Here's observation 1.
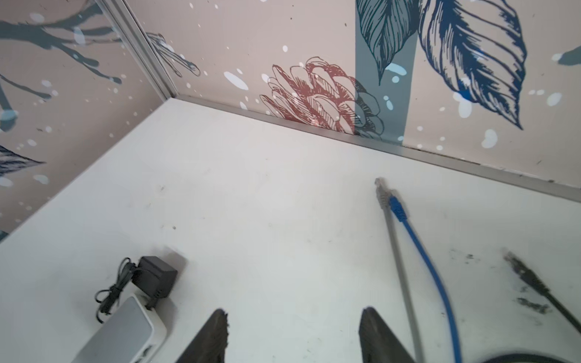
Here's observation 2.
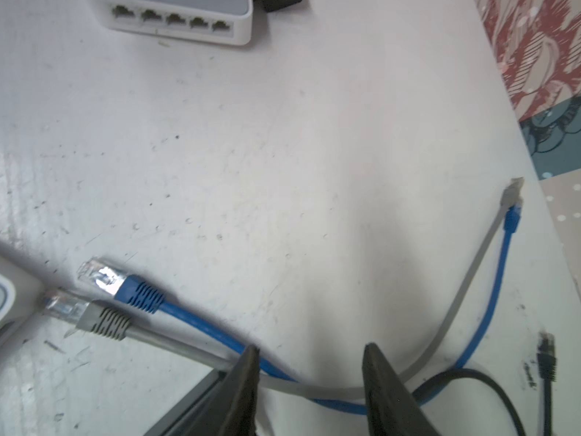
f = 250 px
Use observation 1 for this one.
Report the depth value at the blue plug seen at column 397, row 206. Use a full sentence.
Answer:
Judging by eye, the blue plug seen at column 397, row 206 is 33.0 cm from the camera.
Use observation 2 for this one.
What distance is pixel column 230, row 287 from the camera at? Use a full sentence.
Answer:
The camera is separated from pixel column 230, row 287 by 17.0 cm.
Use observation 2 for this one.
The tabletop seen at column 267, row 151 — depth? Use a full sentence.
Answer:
The distance between the camera and the tabletop seen at column 267, row 151 comes out to 19.6 cm.
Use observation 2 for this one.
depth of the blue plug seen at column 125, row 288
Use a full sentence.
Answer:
The distance between the lens and the blue plug seen at column 125, row 288 is 14.7 cm.
